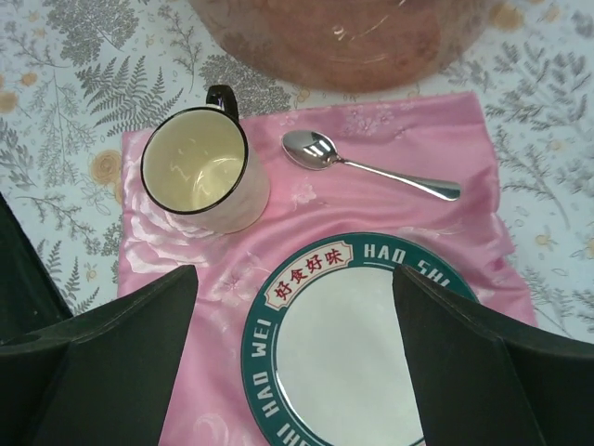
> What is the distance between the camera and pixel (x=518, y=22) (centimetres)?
35.9 centimetres.
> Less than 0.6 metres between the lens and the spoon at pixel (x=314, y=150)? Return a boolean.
True
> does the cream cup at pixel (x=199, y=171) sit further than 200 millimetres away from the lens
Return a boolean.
True
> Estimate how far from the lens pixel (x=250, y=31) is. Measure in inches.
12.2 inches.
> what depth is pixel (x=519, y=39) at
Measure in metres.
0.354 metres.
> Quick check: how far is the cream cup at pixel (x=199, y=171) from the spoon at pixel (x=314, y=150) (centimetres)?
10.9 centimetres.
